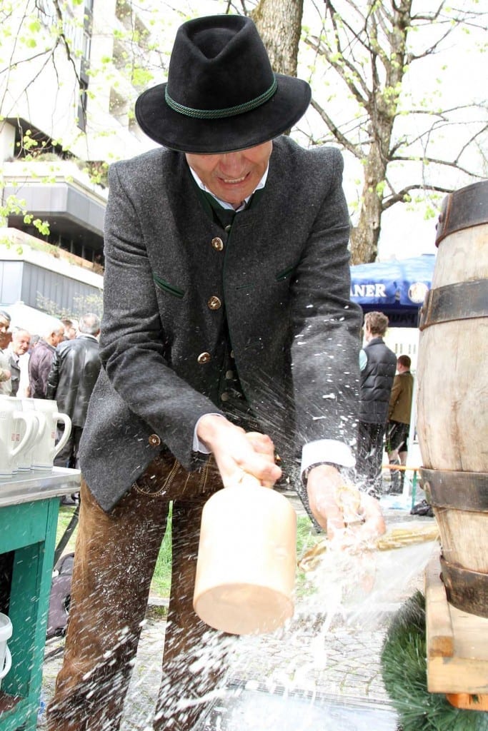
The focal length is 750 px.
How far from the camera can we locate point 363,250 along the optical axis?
395 inches

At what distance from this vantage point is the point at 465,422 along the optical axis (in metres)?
1.91

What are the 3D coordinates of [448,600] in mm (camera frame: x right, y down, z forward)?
(533, 614, 1958)

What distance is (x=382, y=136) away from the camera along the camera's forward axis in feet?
34.9

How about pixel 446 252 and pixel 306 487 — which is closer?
pixel 306 487

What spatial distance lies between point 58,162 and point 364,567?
2497 centimetres

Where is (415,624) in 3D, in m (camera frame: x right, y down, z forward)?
(0.51, 0.77, 2.24)

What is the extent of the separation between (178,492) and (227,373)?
352 millimetres

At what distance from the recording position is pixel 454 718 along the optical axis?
1.90 m

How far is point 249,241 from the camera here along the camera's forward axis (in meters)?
1.92

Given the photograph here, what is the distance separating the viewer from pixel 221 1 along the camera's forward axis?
7.88 m

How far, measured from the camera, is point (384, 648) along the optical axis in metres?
2.26

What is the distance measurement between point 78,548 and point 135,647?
1.05 ft

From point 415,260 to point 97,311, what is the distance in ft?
66.0

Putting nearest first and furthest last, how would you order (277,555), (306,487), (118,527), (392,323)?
(277,555)
(306,487)
(118,527)
(392,323)

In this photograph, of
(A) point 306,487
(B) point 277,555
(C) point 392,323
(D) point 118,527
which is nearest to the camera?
(B) point 277,555

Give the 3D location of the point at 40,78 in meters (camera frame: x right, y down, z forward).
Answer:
(-6.39, -9.02, 23.55)

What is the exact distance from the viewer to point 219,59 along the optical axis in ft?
5.13

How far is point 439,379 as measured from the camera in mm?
1989

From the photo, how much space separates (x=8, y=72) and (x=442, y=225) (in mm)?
5595

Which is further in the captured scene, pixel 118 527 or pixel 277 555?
pixel 118 527

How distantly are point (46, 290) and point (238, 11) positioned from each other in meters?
16.6

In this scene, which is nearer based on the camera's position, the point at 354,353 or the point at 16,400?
the point at 354,353
